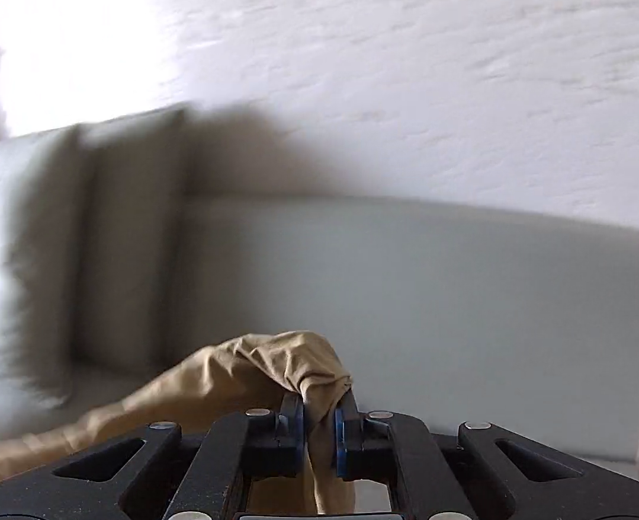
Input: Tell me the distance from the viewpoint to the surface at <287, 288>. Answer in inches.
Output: 25.6
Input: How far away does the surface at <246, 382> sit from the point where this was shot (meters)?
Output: 0.134
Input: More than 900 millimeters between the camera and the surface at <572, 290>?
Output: Nope.
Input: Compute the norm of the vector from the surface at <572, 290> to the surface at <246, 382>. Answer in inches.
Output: 18.4
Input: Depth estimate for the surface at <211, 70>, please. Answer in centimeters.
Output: 74.6
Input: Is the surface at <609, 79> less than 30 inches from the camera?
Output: Yep.
